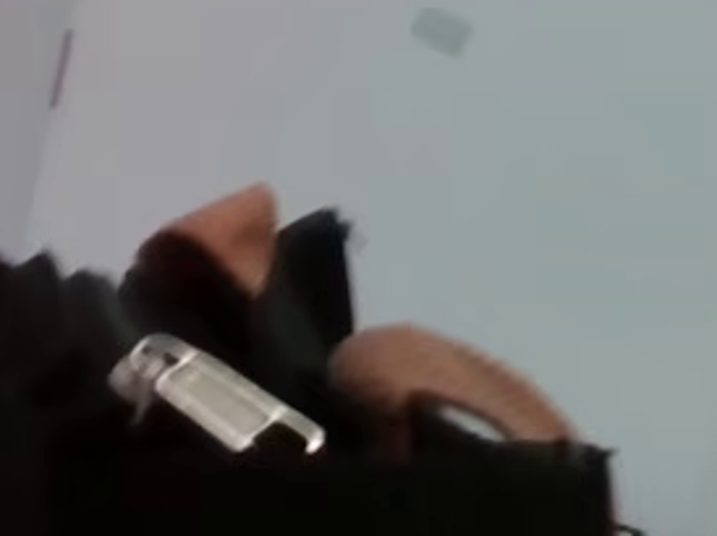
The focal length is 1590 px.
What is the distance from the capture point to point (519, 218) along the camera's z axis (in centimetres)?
88.0

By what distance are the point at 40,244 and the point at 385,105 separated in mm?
213

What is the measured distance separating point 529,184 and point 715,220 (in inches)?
4.11

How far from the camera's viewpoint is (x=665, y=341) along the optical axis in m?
0.870

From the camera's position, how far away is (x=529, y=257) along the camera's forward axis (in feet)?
2.889

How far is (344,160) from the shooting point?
89.6cm

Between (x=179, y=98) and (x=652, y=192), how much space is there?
269mm

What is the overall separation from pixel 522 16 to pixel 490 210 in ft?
0.353

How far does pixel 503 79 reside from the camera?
0.876 m

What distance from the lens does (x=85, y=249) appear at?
924mm

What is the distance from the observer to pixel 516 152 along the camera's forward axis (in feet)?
2.880

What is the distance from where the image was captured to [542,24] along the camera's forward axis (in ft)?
2.853

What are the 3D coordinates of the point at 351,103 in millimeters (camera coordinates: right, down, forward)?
(-3, -92, 893)

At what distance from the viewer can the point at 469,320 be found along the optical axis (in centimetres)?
88.9

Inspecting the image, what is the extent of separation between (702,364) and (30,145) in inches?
15.54

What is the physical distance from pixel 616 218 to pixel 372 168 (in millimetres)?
138

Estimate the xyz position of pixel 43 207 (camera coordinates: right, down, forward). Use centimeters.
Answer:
(-17.7, -3.4, 92.9)

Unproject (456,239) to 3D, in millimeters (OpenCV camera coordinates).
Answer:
(54, -16, 888)
